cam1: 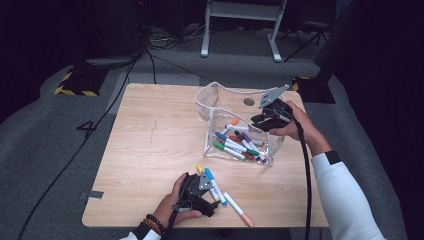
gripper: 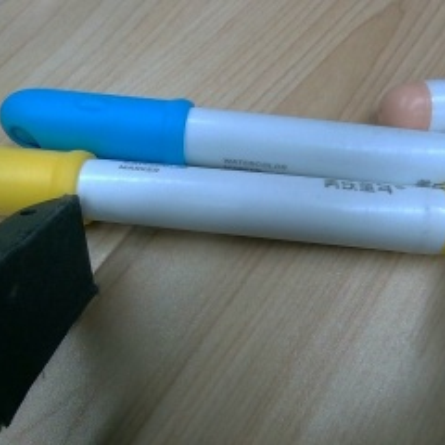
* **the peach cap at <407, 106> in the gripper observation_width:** 0.012 m
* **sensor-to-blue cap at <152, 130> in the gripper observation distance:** 0.093 m
